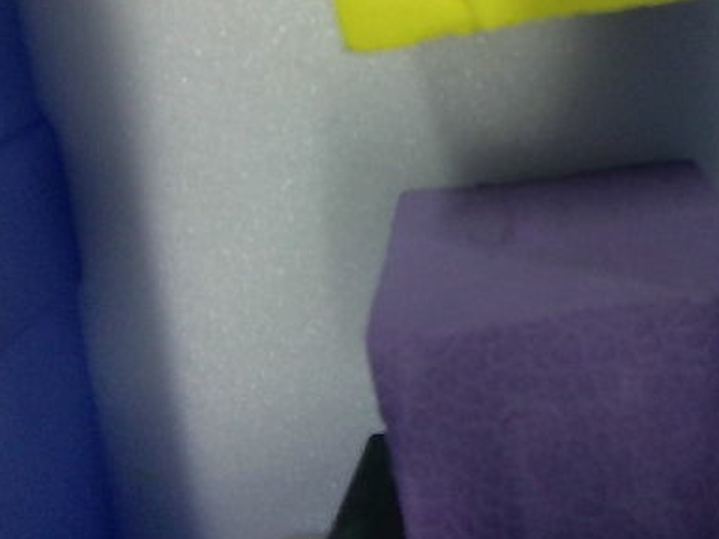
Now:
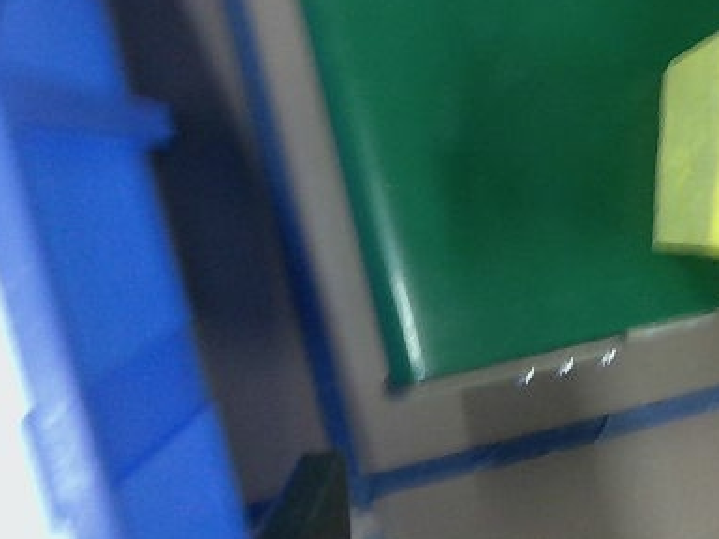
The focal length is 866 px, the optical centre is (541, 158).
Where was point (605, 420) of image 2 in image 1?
out of view
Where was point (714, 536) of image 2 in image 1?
out of view
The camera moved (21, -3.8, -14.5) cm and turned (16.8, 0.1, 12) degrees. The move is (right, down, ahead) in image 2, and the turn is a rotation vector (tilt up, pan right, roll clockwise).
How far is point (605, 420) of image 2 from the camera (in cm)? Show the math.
Same point in image 1: out of view, so can't triangulate
Estimated depth ≈ 36.3 cm
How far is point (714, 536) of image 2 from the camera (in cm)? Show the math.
Same point in image 1: out of view, so can't triangulate
Estimated depth ≈ 36.7 cm
